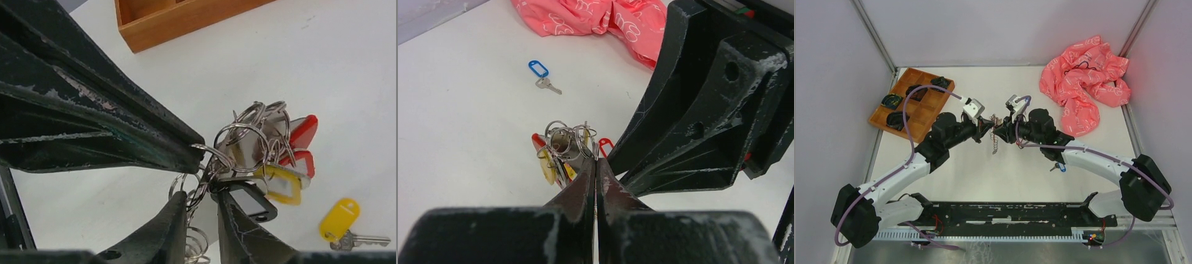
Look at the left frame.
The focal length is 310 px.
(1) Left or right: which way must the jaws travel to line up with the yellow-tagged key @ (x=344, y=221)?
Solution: right
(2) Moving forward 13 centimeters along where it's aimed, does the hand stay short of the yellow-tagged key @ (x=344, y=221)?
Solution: no
